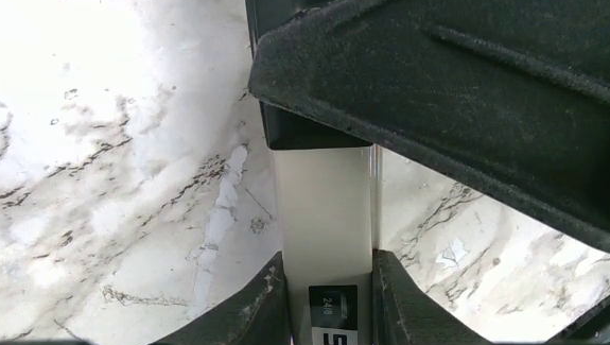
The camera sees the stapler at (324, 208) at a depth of 11.1 cm.
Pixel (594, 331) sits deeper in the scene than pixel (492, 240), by 4.8 cm.
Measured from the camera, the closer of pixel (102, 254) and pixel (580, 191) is pixel (580, 191).
